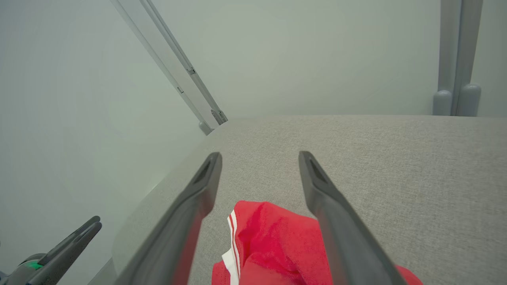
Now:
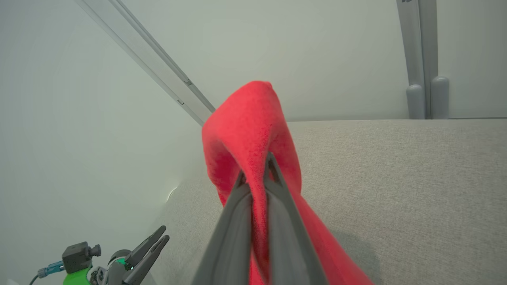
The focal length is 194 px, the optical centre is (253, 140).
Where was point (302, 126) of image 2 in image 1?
[323, 117]
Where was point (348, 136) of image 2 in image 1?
[387, 126]
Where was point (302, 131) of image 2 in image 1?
[325, 121]
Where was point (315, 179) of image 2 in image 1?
[350, 172]
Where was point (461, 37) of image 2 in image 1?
[500, 40]
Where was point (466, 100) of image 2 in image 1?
[494, 113]
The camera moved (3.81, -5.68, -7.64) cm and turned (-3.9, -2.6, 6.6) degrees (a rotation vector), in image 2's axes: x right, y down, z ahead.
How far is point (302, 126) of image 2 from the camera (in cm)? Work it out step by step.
Match in image 1: (323, 117)
Lens distortion: small
Without the rotation = (323, 117) rotated by (3.9, 2.6, -6.6) degrees = (330, 94)
Disparity in y = 94 − 126 = -32 px
Pixels from centre = 94 − 140 = -46 px
Depth = (focal length × move down − pixels from centre × move ahead) ÷ disparity = (194 × (-5.68) − (-46) × (-7.64)) ÷ (-32) = (-1101.92 − 351.44) ÷ (-32) = -1453.36 ÷ (-32) = 45.4 cm
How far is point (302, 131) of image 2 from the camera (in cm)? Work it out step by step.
Match in image 1: (325, 121)
Lens distortion: small
Without the rotation = (325, 121) rotated by (3.9, 2.6, -6.6) degrees = (332, 98)
Disparity in y = 98 − 131 = -33 px
Pixels from centre = 98 − 140 = -42 px
Depth = (focal length × move down − pixels from centre × move ahead) ÷ disparity = (194 × (-5.68) − (-42) × (-7.64)) ÷ (-33) = (-1101.92 − 320.88) ÷ (-33) = -1422.8 ÷ (-33) = 43.1 cm
